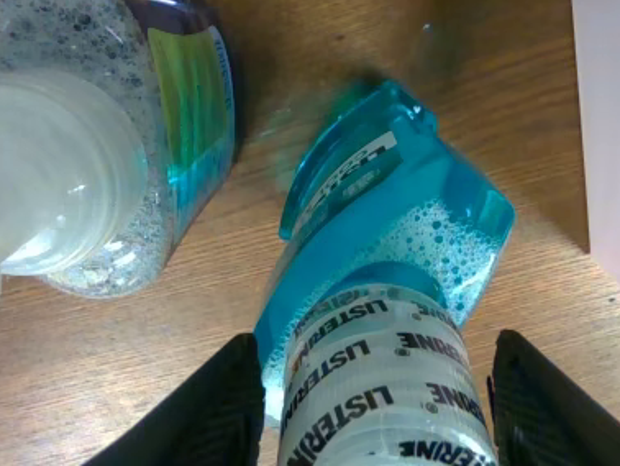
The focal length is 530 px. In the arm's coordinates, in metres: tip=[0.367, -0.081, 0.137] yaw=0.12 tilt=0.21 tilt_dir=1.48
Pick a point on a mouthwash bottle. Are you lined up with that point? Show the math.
Mouthwash bottle: at (397, 217)
Going straight down, the gripper lands at: (366, 163)
Offset right in the image ≈ 0.004 m
Offset up in the image ≈ 0.020 m, after correcting for the viewing angle (in raw pixels, the point is below the landing spot)
Image right, in the arm's axes = (cos(yaw), sin(yaw)) = (cos(0.12), sin(0.12)) = (0.993, 0.120)
Image up, in the arm's axes = (-sin(yaw), cos(yaw)) = (-0.120, 0.993)
Move = offset right × image right + offset up × image up = 0.004 × (0.993, 0.120) + 0.020 × (-0.120, 0.993) = (0.002, 0.020) m
Target = tip + move = (0.367, -0.081) + (0.002, 0.020) = (0.369, -0.061) m
Length of the move = √(0.002² + 0.020²) = 0.02010 m
Lined up (within 0.02 m)? 0.02010 ≥ 0.02, so no
